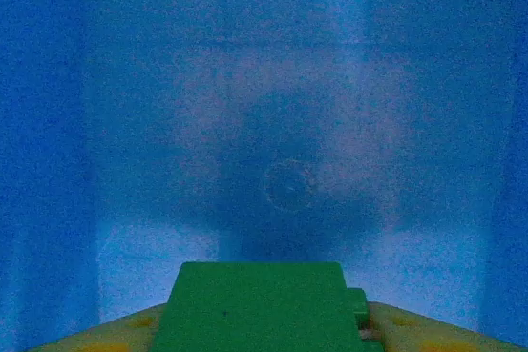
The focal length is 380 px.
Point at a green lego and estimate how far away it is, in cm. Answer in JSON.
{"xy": [253, 334], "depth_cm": 6.9}
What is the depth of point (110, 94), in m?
0.113
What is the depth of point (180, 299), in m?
0.078
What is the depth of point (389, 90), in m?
0.110
